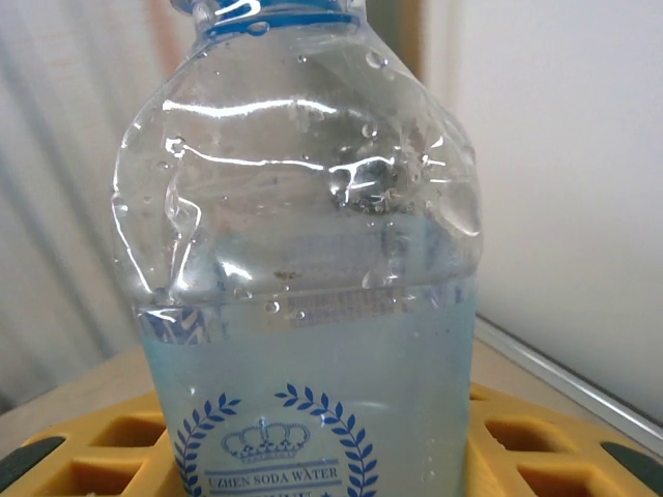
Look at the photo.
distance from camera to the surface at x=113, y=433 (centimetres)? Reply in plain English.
6.7 cm.
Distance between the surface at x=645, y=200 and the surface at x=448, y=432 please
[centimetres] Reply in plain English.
Roughly 56.6 cm.
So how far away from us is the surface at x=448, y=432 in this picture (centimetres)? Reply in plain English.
6.1 cm from the camera.
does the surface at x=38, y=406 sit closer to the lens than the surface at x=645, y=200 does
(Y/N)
N
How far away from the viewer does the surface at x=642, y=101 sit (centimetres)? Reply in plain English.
Around 45.0 cm.
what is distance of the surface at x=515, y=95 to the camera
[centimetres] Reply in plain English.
Somewhere near 56.9 cm.
